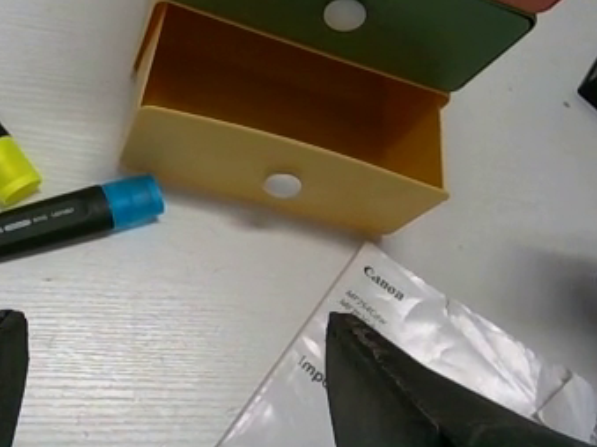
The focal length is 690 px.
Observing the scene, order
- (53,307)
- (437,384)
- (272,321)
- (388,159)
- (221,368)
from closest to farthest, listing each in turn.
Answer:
(437,384), (53,307), (221,368), (272,321), (388,159)

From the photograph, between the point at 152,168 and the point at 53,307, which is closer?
the point at 53,307

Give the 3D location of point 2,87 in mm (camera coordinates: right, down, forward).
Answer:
(-176, -82, 394)

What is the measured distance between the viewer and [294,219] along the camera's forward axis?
1.455 ft

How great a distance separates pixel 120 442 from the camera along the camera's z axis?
13.56 inches

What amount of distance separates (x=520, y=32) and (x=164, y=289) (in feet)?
0.769

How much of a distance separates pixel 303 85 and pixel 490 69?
0.583ft

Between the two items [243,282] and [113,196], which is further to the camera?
[243,282]

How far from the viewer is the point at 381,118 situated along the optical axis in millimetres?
498

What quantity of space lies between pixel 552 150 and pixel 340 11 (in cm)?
27.2

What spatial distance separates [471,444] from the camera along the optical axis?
3.10 inches

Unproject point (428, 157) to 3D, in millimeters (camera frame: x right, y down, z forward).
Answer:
(78, -40, 438)

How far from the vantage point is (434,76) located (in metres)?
0.419

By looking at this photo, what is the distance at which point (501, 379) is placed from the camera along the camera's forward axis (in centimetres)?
43.1

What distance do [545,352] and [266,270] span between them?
203 millimetres

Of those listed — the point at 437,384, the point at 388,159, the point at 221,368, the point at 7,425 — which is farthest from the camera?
the point at 388,159

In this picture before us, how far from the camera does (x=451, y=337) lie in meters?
0.440

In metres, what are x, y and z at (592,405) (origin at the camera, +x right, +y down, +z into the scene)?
(0.169, 0.106, 0.424)

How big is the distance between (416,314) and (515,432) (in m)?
0.361

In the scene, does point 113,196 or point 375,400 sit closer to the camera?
point 375,400

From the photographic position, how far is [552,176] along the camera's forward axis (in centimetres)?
55.8

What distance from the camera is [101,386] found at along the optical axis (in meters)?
0.351

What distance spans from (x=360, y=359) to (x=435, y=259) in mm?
370
